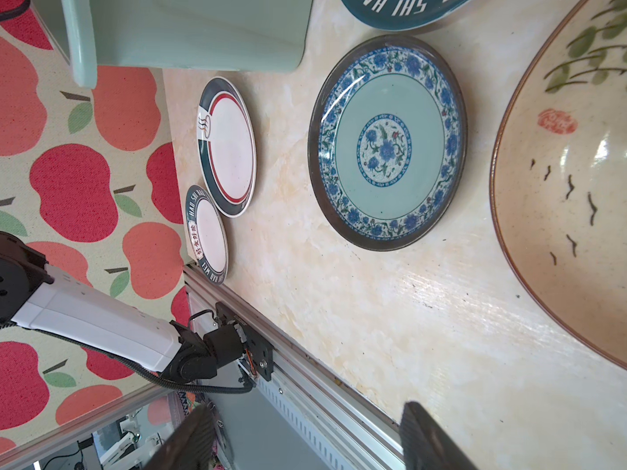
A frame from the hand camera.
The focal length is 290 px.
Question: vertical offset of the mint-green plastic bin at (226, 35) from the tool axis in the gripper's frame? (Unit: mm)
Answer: 126 up

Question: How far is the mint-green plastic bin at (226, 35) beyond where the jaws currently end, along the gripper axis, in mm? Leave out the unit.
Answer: 221

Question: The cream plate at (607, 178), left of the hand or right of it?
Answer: right

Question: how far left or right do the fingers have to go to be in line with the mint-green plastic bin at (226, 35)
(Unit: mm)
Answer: 60 to the left

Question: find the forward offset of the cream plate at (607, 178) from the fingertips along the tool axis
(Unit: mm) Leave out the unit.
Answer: 84

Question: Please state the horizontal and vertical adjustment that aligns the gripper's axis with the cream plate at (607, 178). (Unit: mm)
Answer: 153 to the right, then 52 up

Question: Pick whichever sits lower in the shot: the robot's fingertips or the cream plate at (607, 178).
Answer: the robot's fingertips

